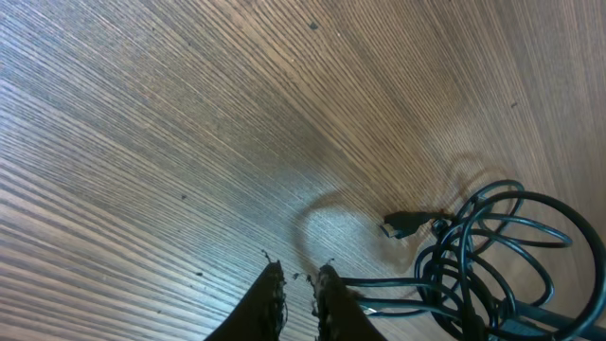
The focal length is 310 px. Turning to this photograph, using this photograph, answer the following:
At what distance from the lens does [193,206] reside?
19.7cm

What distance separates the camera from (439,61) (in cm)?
22.3

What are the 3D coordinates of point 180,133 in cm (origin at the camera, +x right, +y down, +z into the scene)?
(-7.1, -2.2, 17.5)

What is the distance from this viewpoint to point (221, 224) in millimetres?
210

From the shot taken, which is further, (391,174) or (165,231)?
(391,174)

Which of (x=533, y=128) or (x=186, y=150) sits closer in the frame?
(x=186, y=150)

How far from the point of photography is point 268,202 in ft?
0.712

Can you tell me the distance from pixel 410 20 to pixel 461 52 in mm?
55

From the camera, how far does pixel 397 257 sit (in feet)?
0.985

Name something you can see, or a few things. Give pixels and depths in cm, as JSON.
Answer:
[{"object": "plug", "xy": [406, 224], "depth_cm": 28.3}]

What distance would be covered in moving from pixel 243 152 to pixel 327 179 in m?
0.067

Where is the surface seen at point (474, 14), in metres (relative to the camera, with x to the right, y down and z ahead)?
(0.123, -0.112, 0.218)

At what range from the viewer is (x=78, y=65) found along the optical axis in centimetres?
14.5

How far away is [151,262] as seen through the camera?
7.95 inches

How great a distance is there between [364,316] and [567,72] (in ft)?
1.122

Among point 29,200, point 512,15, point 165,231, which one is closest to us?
point 29,200

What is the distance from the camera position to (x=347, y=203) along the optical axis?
246 millimetres

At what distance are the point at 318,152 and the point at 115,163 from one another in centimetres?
12.4
